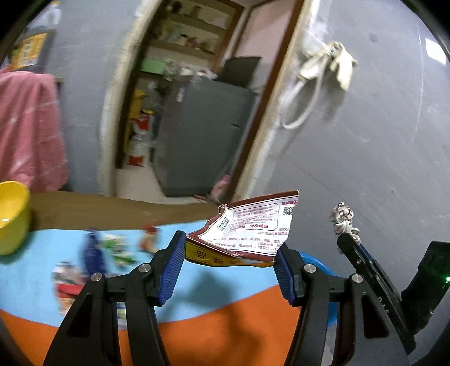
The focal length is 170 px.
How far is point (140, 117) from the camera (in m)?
1.260
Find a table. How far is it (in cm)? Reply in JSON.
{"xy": [231, 318], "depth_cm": 16.0}
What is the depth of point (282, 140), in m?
0.846
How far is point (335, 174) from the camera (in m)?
0.618
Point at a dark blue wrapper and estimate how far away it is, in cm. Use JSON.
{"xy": [91, 253], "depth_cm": 15.0}
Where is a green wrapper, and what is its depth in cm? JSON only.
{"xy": [121, 249], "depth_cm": 17.7}
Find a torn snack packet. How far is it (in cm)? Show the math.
Position in the image: (253, 234)
Edge pixels: (185, 246), (290, 226)
Size in the image = √((290 − 185)² + (246 − 226)²) = 107 px
Actual size ≈ 6.9 cm
Distance from the camera = focal length × actual size ÷ size in the image = 170 × 6.9 ÷ 107 = 11.0 cm
